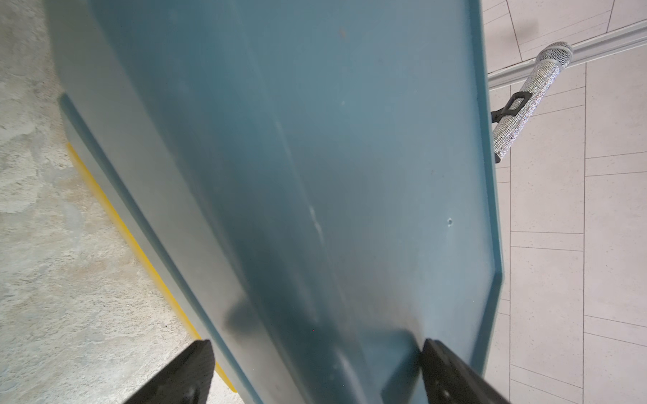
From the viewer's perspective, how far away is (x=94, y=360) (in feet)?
0.594

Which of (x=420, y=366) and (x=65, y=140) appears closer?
(x=420, y=366)

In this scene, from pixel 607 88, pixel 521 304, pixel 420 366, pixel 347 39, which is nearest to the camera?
pixel 347 39

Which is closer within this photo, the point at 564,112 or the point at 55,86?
the point at 55,86

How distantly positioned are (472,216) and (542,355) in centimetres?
92.6

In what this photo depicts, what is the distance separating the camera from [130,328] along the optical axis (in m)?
0.197

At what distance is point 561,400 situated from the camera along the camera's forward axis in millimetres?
699

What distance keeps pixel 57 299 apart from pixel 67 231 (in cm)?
4.6

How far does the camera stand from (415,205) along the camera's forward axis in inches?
3.63

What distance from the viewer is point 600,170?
24.16 inches

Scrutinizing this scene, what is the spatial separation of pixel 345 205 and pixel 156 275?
21.5 centimetres

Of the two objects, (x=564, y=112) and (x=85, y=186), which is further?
(x=564, y=112)

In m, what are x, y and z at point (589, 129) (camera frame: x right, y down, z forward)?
(0.684, -0.174, 0.625)

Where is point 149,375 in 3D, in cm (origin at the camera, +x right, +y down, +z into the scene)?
(-15.0, 14.0, 20.5)

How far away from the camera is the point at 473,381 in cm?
6.9

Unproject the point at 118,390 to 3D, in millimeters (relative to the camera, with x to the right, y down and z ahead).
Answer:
(-165, 143, 191)

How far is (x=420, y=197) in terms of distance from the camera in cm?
9.5

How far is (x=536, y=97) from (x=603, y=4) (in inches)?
7.34

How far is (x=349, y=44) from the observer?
0.199ft

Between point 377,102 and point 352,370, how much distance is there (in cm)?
7.4

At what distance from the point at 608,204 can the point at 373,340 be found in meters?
0.874

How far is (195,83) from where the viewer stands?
44 millimetres

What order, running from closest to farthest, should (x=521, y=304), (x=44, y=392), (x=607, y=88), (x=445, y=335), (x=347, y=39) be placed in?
(x=347, y=39)
(x=445, y=335)
(x=44, y=392)
(x=607, y=88)
(x=521, y=304)
